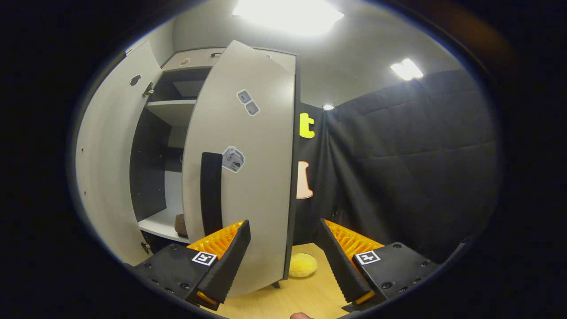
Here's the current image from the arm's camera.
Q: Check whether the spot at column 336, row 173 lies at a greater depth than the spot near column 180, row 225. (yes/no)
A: yes
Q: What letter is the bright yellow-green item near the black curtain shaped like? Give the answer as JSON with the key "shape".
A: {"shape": "letter t"}
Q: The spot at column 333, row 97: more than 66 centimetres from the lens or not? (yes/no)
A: yes
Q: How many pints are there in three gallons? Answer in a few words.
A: 24 pints
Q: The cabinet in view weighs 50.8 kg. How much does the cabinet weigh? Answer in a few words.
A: 50.8 kg
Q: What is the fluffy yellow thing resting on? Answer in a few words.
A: The light wood-coloured surface.
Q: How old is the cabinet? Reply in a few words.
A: Can't tell from the photo.
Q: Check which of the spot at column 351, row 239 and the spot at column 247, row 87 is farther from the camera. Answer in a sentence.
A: I'd go with the spot at column 247, row 87.
